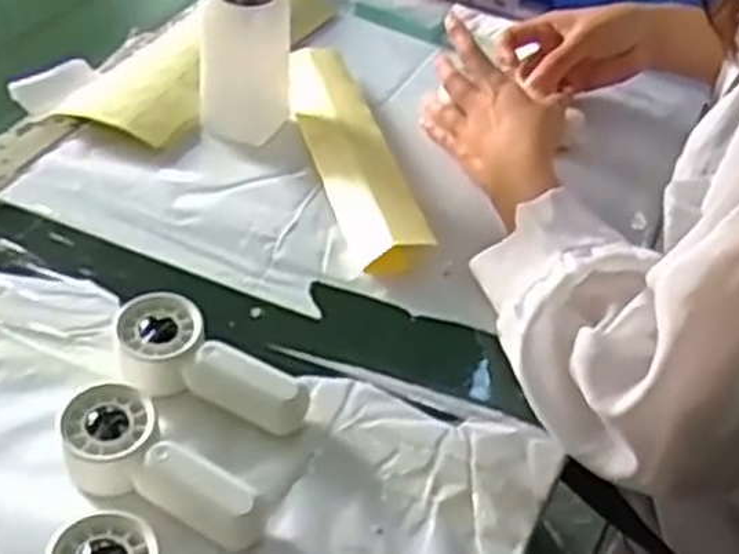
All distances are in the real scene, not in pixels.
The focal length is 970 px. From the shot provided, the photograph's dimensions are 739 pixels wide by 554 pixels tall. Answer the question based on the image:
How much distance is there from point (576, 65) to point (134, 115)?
0.348 m

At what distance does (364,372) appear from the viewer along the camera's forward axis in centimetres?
55.4

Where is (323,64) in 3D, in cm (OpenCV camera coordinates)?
(-3.6, -16.8, 77.0)

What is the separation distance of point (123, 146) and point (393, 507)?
34.7cm

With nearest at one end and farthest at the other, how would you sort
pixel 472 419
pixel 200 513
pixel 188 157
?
pixel 200 513, pixel 472 419, pixel 188 157

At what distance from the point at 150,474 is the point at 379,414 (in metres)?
0.132

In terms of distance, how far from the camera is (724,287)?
1.480ft

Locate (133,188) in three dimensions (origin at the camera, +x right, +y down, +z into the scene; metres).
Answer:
(-0.160, -0.060, 0.660)

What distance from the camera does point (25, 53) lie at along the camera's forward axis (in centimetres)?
82.1

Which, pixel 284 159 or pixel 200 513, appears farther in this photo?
pixel 284 159

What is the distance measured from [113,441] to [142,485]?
26 millimetres

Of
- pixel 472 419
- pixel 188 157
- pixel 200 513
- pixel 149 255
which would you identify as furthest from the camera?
pixel 188 157

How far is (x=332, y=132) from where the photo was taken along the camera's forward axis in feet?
2.317

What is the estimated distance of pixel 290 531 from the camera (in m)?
0.470

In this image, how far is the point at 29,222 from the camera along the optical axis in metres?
0.627

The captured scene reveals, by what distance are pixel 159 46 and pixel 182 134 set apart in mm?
94

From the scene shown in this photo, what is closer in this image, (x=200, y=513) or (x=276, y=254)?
(x=200, y=513)

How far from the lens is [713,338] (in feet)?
1.504

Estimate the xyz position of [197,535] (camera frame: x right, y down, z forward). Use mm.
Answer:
(-80, 121, 456)

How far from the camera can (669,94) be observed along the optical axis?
0.813 meters

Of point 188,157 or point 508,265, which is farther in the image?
point 188,157

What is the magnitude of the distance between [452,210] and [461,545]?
265 mm

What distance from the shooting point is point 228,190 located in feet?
2.186
